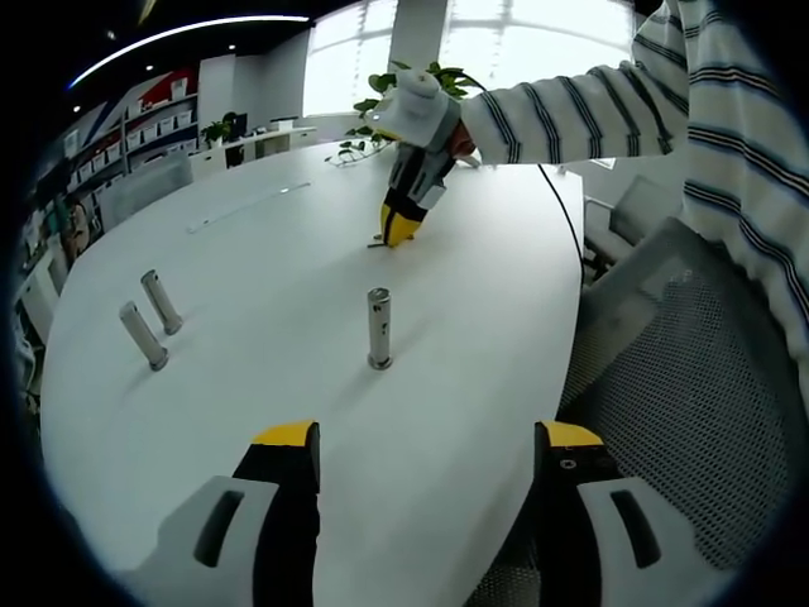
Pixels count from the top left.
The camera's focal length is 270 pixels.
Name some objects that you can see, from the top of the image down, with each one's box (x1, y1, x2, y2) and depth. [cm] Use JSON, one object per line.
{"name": "white desk", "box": [42, 144, 580, 607], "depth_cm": 19.8}
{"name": "gray office chair", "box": [584, 176, 681, 278], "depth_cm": 131.1}
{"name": "silver metal cylinder", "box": [368, 288, 392, 369], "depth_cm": 18.6}

